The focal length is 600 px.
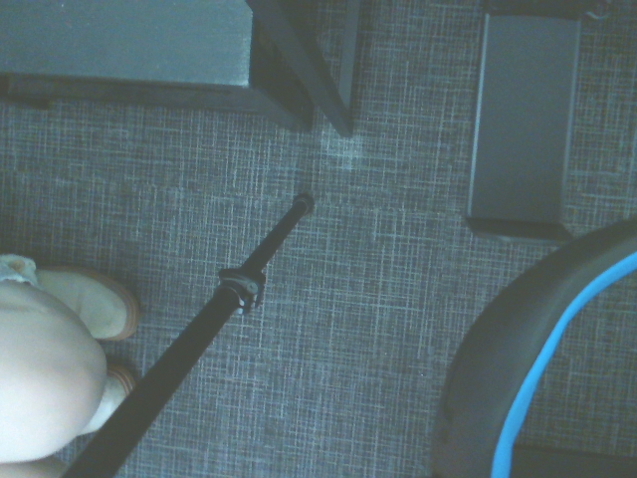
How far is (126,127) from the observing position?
0.71 meters

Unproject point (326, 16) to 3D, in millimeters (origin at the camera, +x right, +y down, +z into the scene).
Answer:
(8, -238, 664)

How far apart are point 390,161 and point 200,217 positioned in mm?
230

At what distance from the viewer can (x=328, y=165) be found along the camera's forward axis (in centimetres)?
68.6

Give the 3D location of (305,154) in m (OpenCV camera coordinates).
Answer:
(-0.017, -0.090, 0.689)

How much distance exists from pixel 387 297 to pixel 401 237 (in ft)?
0.23

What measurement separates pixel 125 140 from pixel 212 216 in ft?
0.44

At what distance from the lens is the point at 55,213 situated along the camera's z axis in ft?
2.39

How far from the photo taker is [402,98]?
671 millimetres

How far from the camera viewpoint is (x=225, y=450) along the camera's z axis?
70.5cm

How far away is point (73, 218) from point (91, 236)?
0.099 feet

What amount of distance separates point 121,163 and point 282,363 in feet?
0.98

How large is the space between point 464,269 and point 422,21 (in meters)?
0.27

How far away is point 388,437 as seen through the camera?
68.5 centimetres

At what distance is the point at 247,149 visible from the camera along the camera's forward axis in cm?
69.6

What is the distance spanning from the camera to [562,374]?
653 millimetres

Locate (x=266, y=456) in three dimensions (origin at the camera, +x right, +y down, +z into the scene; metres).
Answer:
(-0.062, 0.258, 0.701)

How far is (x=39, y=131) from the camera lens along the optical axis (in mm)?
722
